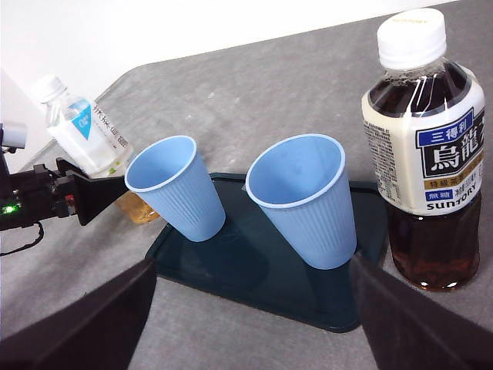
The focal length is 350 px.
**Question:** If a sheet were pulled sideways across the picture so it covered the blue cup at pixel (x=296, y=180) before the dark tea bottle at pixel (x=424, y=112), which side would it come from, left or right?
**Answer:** Left

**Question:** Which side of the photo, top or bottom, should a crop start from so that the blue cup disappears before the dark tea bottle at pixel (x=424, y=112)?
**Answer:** Bottom

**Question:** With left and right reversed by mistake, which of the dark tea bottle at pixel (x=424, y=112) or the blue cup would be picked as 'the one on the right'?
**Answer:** The blue cup

